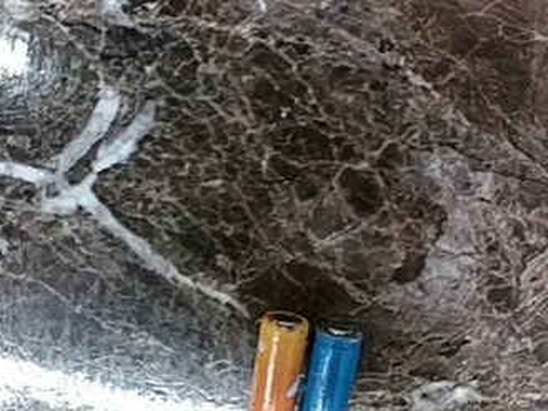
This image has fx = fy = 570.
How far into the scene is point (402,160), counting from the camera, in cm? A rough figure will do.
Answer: 12
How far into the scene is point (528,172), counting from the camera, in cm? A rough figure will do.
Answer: 12
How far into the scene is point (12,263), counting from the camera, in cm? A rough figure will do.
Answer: 13
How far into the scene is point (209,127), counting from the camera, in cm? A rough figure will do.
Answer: 12
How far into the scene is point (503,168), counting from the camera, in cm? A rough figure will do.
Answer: 12
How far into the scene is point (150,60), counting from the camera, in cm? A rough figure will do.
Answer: 12
